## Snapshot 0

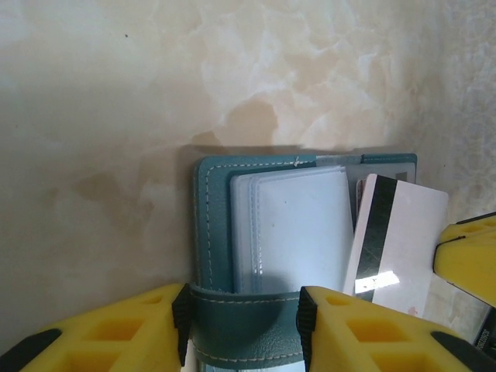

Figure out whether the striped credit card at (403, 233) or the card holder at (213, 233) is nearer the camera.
The card holder is the nearer one.

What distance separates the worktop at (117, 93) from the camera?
Around 81 millimeters.

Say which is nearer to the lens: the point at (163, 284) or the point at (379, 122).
The point at (163, 284) is closer to the camera.

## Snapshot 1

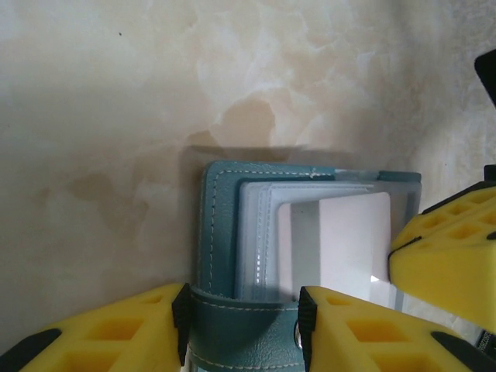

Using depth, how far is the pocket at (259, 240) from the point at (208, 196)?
I get 23 millimeters.

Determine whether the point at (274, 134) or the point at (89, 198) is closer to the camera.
The point at (89, 198) sits closer.

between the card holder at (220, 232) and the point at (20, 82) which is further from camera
the card holder at (220, 232)

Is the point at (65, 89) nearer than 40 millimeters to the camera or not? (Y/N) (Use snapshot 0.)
N

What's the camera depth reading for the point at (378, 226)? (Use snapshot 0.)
Estimated at 138 millimeters.

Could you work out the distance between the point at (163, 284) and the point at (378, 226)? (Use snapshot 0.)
Roughly 98 millimeters.

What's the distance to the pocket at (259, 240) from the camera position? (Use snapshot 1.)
The depth is 101 millimeters.

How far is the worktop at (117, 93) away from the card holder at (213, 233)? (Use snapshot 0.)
It's about 49 millimeters.

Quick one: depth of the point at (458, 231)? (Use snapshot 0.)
Depth: 160 millimeters.

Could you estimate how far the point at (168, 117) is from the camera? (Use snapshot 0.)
It's 91 millimeters away.

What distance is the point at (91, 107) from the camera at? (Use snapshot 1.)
Looks like 78 millimeters.

